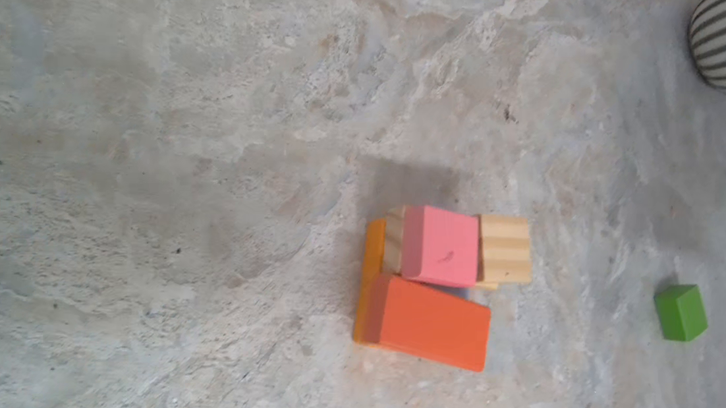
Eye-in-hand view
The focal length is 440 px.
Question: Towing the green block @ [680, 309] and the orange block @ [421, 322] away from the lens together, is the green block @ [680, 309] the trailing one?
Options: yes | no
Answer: no

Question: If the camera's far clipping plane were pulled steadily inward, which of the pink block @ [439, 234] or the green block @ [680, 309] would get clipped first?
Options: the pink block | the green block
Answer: the green block

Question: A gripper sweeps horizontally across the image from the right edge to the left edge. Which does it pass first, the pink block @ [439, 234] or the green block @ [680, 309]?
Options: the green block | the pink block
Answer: the green block

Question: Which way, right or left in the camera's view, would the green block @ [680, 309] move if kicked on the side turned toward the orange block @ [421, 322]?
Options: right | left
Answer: right

